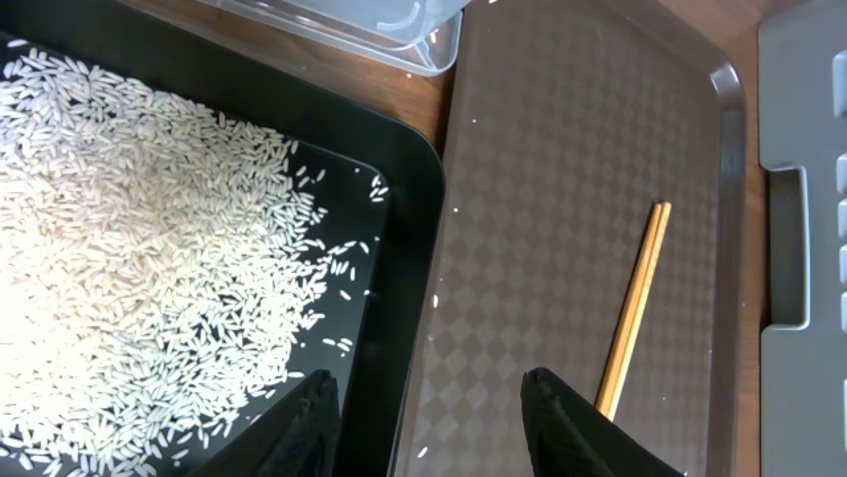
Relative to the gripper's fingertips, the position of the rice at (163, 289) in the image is higher.
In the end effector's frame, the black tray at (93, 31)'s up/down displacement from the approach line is 0.07 metres up.
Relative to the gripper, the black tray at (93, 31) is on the left.
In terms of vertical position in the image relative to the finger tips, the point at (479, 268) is further up.
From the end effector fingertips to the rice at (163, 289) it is 0.14 metres.
